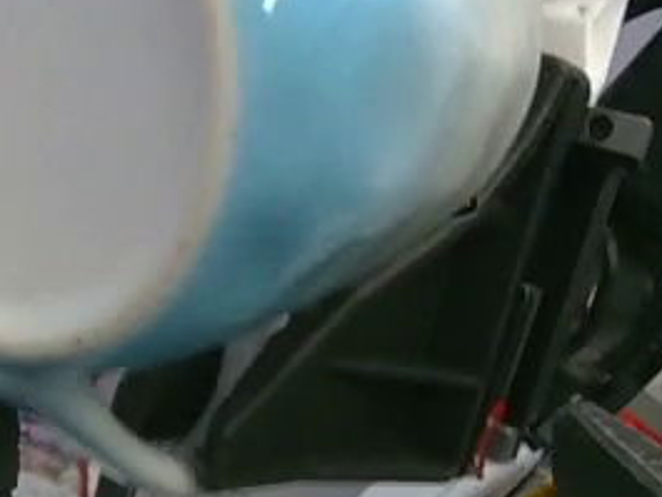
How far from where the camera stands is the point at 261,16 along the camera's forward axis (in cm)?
9.8

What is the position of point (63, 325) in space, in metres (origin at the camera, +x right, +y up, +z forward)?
(-0.030, -0.009, 0.108)

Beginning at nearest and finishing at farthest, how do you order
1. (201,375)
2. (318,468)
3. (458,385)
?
(201,375)
(318,468)
(458,385)

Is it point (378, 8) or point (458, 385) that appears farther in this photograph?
point (458, 385)

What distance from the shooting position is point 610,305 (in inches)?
11.71

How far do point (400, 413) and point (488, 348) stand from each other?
0.03 m

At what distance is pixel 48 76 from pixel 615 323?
241mm

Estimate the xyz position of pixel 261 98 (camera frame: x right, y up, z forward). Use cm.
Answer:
(-0.7, 1.5, 9.9)

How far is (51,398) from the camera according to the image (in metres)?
0.13

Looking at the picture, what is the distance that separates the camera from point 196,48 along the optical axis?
0.316 ft

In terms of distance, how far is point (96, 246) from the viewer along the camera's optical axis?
0.347ft

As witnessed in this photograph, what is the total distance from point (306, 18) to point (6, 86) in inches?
1.32

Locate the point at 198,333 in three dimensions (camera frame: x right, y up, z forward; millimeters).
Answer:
(-15, -10, 114)

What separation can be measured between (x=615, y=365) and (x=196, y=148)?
26.7 cm

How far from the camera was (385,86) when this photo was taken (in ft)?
0.38

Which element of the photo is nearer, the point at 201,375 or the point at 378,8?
the point at 378,8

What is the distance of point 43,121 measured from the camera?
0.11 meters

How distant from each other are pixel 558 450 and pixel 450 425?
0.270 feet

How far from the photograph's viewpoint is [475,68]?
0.14m

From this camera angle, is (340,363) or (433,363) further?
(433,363)

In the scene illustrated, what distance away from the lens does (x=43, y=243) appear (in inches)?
4.28

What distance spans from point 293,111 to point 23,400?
0.06m

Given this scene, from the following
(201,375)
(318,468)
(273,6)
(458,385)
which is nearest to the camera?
(273,6)
